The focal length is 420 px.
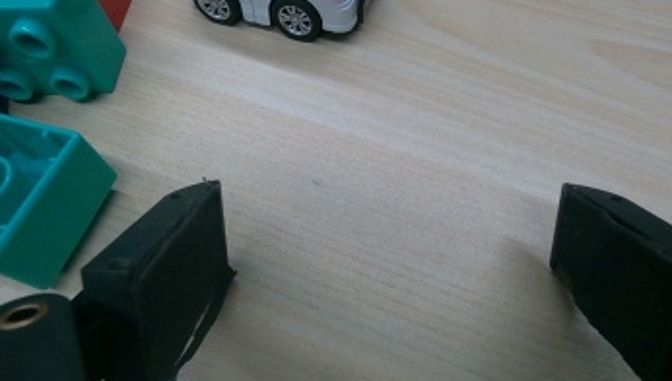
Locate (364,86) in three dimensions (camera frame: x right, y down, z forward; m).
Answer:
(0.009, -0.032, 0.130)

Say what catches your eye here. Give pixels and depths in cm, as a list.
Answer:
- teal block (2, 199): 9.0 cm

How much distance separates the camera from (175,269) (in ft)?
0.23

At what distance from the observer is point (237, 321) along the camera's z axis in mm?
98

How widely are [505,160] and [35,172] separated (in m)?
0.12

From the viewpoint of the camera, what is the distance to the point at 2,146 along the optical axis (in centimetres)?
10.2

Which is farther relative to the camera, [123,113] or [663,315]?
[123,113]

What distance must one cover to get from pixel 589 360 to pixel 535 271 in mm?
22

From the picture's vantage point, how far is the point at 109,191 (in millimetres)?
115

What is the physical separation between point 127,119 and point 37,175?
0.105 ft

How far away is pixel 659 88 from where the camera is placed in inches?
5.01

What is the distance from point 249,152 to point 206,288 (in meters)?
0.05

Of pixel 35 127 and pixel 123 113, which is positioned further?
pixel 123 113

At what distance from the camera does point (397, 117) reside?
124mm

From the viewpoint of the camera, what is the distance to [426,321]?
0.319ft

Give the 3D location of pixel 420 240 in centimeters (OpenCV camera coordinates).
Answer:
(2.1, 1.2, 10.6)

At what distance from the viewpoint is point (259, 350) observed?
0.312 ft
